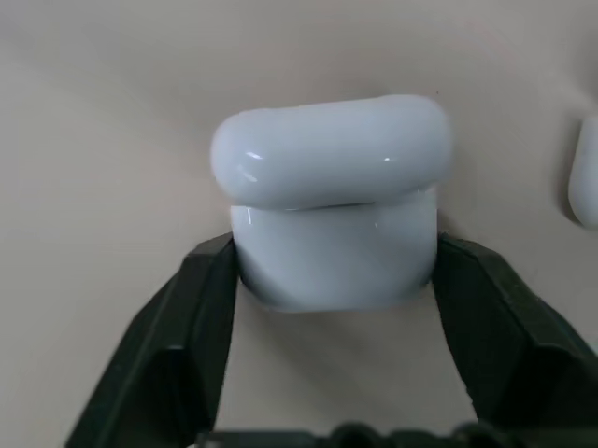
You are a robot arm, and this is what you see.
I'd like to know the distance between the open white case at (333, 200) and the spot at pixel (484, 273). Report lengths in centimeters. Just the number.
3.3
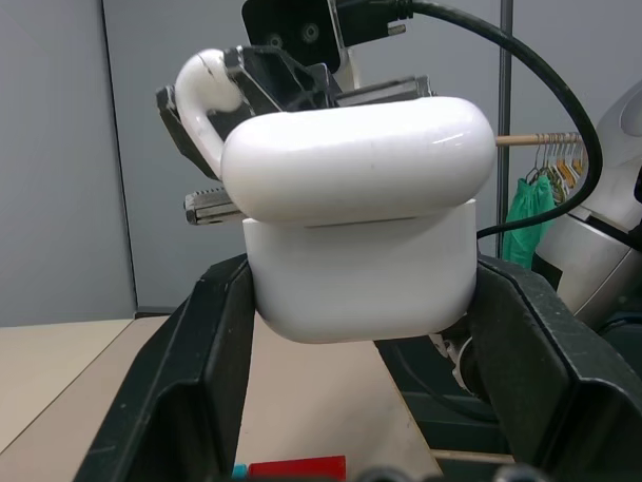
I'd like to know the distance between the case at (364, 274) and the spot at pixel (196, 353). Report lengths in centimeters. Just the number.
3.8
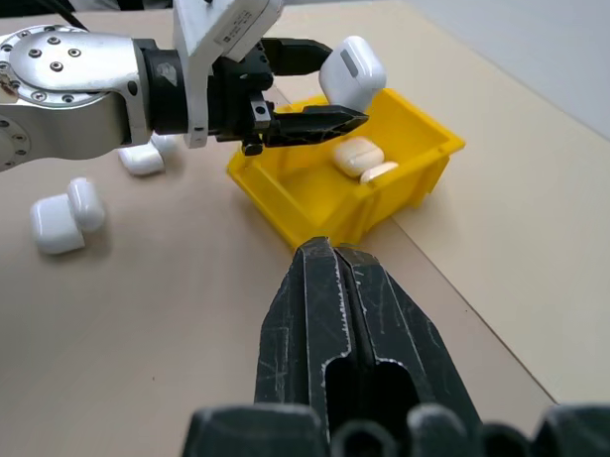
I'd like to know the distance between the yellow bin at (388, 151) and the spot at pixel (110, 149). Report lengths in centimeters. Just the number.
25.9
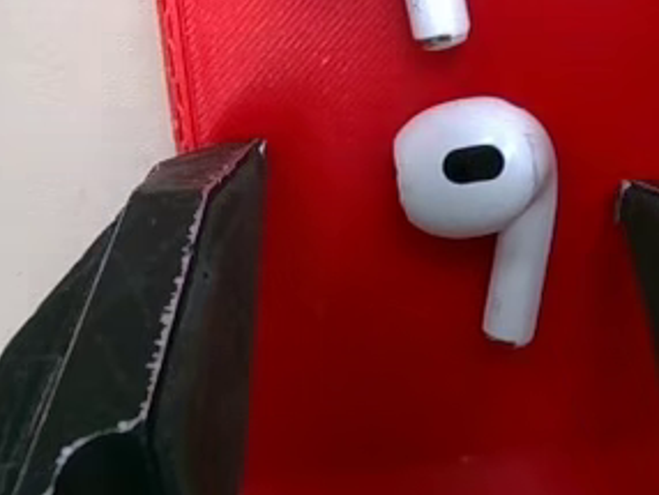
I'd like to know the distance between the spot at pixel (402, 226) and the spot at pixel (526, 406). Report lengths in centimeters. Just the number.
2.8
